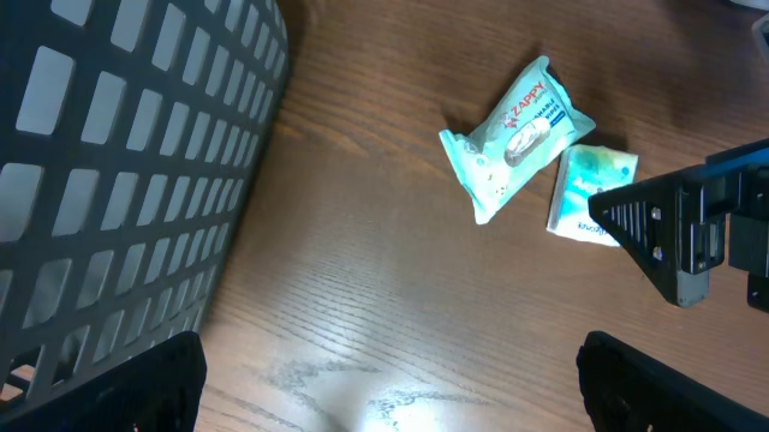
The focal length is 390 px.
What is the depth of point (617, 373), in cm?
7.6
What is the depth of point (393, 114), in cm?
34.4
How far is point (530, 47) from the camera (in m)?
0.333
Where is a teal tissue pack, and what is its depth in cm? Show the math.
Position in the image: (596, 169)
Edges: (580, 240), (602, 147)
Size in the image = √((602 − 580)² + (240 − 147)²) = 96 px
Actual size ≈ 7.6 cm
Depth = focal length × actual size ÷ size in the image = 390 × 7.6 ÷ 96 = 30.9 cm
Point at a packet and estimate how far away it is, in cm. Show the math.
Position in the image: (535, 125)
Edges: (459, 181), (569, 97)
Size in the image = √((569 − 459)² + (181 − 97)²) = 138 px
Actual size ≈ 10.5 cm
Depth = focal length × actual size ÷ size in the image = 390 × 10.5 ÷ 138 = 29.7 cm
